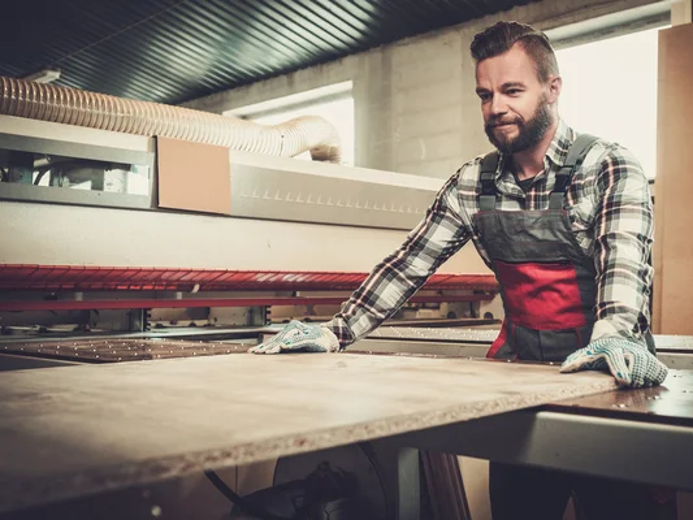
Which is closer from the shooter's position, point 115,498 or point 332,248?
point 115,498

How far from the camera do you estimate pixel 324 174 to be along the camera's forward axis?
3.11 metres

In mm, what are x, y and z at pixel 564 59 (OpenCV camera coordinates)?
(1495, -1375, 4670)

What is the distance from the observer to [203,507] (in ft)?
5.98

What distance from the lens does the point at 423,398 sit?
86 centimetres

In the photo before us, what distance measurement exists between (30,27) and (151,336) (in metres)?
3.78

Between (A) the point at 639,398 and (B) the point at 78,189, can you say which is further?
(B) the point at 78,189

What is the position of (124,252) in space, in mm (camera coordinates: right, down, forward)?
(-808, -26, 2524)

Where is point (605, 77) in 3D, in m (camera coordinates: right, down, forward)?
(1.67, -1.18, 4.40)

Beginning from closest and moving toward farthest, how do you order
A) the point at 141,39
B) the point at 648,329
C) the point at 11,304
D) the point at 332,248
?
1. the point at 648,329
2. the point at 11,304
3. the point at 332,248
4. the point at 141,39

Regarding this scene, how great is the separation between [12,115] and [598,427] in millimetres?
2434

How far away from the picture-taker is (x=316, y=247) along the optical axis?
3.09 meters

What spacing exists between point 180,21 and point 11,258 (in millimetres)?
3313

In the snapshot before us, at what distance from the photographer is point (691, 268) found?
2.69m

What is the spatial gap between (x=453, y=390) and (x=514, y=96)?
0.83m

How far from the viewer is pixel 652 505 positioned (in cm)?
117

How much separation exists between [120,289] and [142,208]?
31cm

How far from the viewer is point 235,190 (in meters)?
2.79

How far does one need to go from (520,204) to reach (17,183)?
1.63m

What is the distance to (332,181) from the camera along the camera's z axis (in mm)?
3124

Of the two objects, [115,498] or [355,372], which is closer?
[355,372]

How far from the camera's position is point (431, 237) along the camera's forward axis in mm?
1744

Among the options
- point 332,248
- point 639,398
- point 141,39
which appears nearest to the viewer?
point 639,398
